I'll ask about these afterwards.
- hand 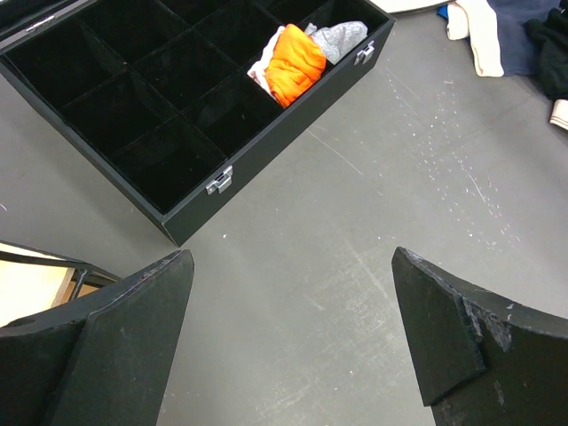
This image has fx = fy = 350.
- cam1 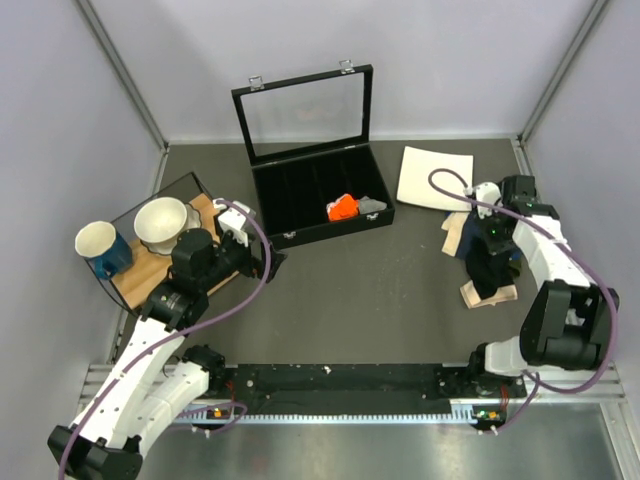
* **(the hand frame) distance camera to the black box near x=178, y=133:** 36.5 cm
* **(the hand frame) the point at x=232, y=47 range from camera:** 44.6 cm
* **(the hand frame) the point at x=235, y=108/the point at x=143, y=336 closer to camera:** The point at x=143, y=336
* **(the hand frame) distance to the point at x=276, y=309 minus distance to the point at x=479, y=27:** -14.1 cm
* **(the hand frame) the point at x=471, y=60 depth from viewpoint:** 49.7 cm
